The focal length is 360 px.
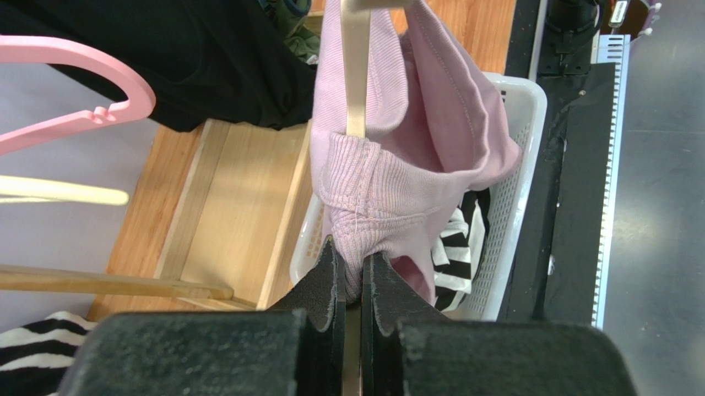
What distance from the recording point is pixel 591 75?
1.729 feet

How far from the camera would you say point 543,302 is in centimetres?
46.9

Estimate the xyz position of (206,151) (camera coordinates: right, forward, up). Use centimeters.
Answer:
(-29.0, 68.3, 9.6)

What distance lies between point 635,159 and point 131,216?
35.41 inches

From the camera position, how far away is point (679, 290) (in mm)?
427

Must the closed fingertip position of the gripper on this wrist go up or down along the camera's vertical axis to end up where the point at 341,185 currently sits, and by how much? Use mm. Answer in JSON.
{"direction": "up", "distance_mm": 24}

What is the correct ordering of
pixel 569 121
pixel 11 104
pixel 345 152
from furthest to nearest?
pixel 11 104, pixel 569 121, pixel 345 152

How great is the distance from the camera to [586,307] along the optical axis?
0.450 metres

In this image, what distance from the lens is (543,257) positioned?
0.483 meters

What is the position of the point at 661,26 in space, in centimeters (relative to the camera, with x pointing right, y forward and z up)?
(44.2, 51.5, 25.5)

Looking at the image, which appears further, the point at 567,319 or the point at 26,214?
the point at 26,214

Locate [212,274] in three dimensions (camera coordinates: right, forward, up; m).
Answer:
(-0.262, 0.642, -0.132)

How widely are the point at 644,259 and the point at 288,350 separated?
557mm

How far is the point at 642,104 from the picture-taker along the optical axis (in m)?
0.495

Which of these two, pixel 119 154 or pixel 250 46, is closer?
pixel 250 46

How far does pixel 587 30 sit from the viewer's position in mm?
537

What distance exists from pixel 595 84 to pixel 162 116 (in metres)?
0.697

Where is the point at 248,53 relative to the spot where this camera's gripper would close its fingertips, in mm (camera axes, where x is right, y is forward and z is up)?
(-133, 288, 202)

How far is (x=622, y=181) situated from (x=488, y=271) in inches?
8.97

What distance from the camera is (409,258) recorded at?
0.138 meters

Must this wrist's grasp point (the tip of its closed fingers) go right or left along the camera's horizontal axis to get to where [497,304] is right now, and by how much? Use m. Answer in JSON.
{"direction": "right", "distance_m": 0.155}

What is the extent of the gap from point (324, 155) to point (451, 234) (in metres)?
0.342

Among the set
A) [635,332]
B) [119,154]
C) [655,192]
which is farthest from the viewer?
[119,154]

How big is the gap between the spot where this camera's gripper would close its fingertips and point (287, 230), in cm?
43.5

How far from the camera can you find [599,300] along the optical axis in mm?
448

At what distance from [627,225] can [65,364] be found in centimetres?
81.1
